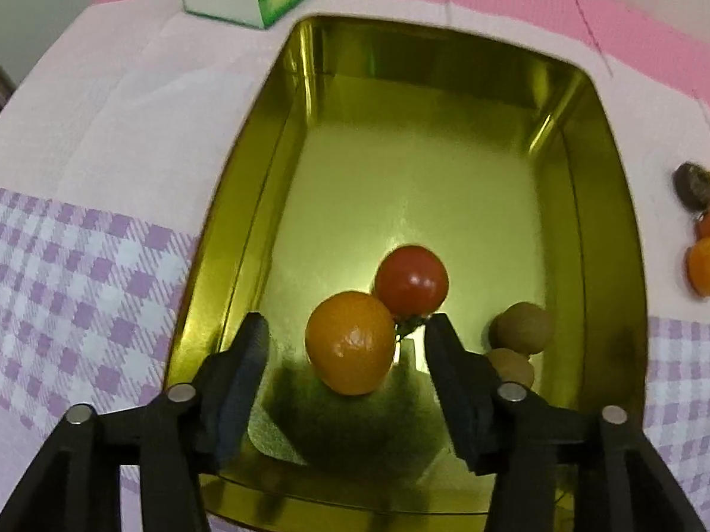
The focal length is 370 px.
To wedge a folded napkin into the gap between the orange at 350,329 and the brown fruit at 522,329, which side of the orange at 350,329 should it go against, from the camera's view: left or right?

Right

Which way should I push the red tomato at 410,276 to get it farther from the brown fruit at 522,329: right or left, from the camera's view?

Left

